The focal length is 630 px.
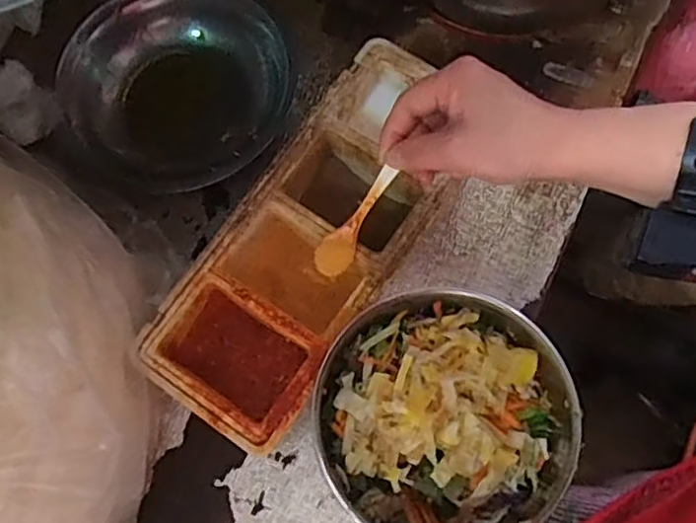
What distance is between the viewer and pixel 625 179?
358 millimetres

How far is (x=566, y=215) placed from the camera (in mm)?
519

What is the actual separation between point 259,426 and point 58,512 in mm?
136

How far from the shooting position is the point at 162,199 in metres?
0.533

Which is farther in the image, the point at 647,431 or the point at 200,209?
the point at 647,431

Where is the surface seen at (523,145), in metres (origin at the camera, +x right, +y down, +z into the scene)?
(0.099, -0.065, 0.356)

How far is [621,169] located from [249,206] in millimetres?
247

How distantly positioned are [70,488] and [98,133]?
0.312 meters

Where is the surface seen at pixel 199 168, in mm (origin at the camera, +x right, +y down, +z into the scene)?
(-127, -80, 542)

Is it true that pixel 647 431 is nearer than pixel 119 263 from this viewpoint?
No

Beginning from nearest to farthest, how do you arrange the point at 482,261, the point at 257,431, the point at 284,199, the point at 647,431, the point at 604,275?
the point at 257,431, the point at 284,199, the point at 482,261, the point at 604,275, the point at 647,431

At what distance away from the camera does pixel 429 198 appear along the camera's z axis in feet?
1.504

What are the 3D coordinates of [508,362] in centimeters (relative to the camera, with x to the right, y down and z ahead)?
(10.4, 6.6, 41.3)

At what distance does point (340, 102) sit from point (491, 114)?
0.518 ft

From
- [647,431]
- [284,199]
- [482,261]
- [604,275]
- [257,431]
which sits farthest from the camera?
[647,431]

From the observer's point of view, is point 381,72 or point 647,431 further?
point 647,431

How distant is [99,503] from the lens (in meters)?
0.316

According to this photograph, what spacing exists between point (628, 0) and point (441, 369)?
38.9 cm

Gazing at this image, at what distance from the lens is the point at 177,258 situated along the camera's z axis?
520 millimetres

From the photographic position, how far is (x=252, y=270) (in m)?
0.486

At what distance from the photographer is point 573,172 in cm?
36.5

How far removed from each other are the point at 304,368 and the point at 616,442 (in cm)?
83.2

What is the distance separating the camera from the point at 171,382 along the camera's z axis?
423mm
